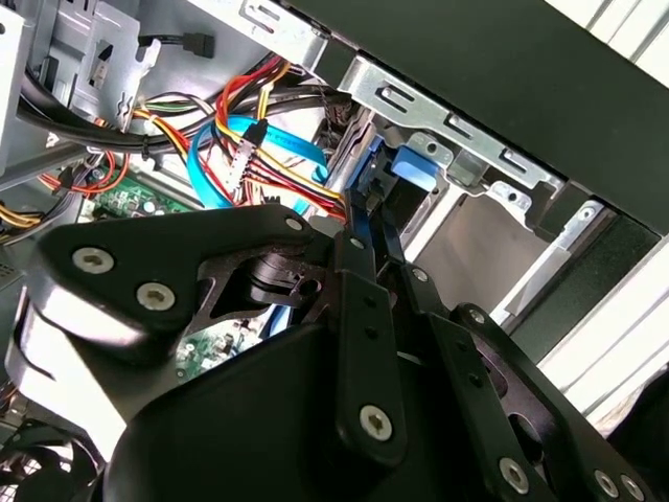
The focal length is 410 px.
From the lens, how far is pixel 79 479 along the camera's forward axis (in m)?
0.324

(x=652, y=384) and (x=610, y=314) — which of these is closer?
(x=610, y=314)

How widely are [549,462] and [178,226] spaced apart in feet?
0.305

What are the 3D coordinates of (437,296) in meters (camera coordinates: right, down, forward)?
(0.030, 0.014, 0.120)

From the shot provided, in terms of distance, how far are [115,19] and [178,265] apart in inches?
8.15

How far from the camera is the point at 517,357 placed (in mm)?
111

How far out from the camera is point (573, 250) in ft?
0.484

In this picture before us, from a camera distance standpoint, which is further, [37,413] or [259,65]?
[37,413]

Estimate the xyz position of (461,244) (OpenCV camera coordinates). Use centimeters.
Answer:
(8.4, -0.3, 27.0)

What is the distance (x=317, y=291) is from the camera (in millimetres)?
117

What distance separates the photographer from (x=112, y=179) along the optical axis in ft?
0.983

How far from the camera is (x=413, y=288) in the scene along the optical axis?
117 millimetres

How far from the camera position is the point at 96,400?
0.066 metres

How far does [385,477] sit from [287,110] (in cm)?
19.9

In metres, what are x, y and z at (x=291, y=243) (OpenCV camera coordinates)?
(-0.011, -0.001, 0.106)

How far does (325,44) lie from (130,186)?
0.760 ft

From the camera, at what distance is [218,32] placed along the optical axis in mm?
270

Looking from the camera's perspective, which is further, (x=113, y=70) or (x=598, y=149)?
(x=113, y=70)

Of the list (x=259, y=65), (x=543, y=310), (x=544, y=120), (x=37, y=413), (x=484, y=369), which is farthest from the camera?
(x=37, y=413)

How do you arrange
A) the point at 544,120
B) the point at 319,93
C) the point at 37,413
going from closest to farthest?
the point at 544,120 → the point at 319,93 → the point at 37,413

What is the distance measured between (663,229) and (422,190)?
3.21 inches

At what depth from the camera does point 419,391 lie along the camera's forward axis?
86 millimetres
